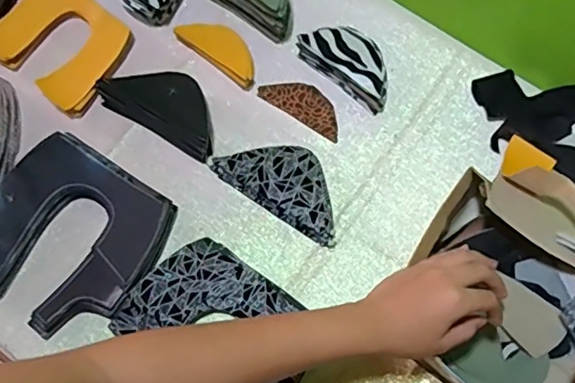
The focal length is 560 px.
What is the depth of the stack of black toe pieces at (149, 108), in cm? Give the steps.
Edges: (96, 82), (213, 150)
True span: about 15.4 cm
Span in pixels = sqrt((213 - 96)^2 + (150 - 82)^2) = 135 px
Depth = focal length * true span / span in pixels = 560 * 15.4 / 135 = 63.9 cm
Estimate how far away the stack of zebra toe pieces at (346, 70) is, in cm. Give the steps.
Edges: (298, 35), (385, 101)
True span: about 12.6 cm
Span in pixels = sqrt((385 - 298)^2 + (101 - 35)^2) = 109 px
Depth = focal length * true span / span in pixels = 560 * 12.6 / 109 = 64.7 cm
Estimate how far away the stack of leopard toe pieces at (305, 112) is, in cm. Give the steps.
Edges: (259, 86), (338, 135)
True span: about 10.8 cm
Span in pixels = sqrt((338 - 259)^2 + (135 - 86)^2) = 93 px
Depth = focal length * true span / span in pixels = 560 * 10.8 / 93 = 65.0 cm
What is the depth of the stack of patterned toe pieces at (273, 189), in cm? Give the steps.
Edges: (210, 160), (334, 243)
True span: about 16.4 cm
Span in pixels = sqrt((334 - 210)^2 + (243 - 160)^2) = 149 px
Depth = focal length * true span / span in pixels = 560 * 16.4 / 149 = 61.6 cm
